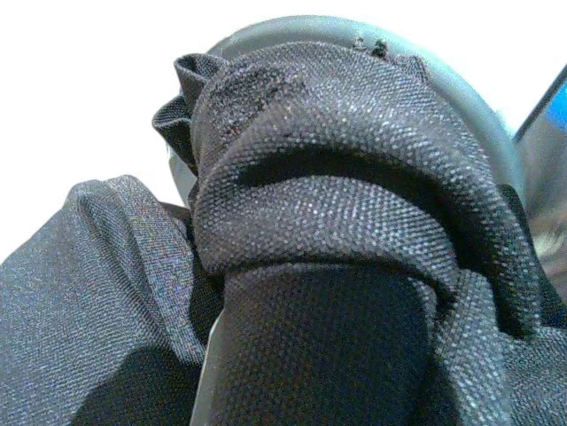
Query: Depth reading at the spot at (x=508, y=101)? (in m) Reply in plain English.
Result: The spot at (x=508, y=101) is at a depth of 0.290 metres.
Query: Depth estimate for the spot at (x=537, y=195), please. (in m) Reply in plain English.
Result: Measured from the camera, the spot at (x=537, y=195) is 0.320 metres away.
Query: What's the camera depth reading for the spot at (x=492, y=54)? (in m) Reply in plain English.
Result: Measured from the camera, the spot at (x=492, y=54) is 0.276 metres away.
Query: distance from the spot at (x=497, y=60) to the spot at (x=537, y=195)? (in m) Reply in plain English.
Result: The straight-line distance between the spot at (x=497, y=60) and the spot at (x=537, y=195) is 0.133 metres.
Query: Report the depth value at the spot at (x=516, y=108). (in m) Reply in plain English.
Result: The spot at (x=516, y=108) has a depth from the camera of 0.292 metres.
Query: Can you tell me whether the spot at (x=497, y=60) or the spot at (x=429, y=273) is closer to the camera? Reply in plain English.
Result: Between the spot at (x=497, y=60) and the spot at (x=429, y=273), the one closer to the camera is the spot at (x=429, y=273).
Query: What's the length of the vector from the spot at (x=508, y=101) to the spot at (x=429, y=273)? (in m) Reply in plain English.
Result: In the real scene, the spot at (x=508, y=101) and the spot at (x=429, y=273) are separated by 0.294 metres, point to point.
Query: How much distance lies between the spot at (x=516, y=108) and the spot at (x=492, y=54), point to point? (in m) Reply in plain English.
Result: The 3D distance between the spot at (x=516, y=108) and the spot at (x=492, y=54) comes to 0.052 metres.
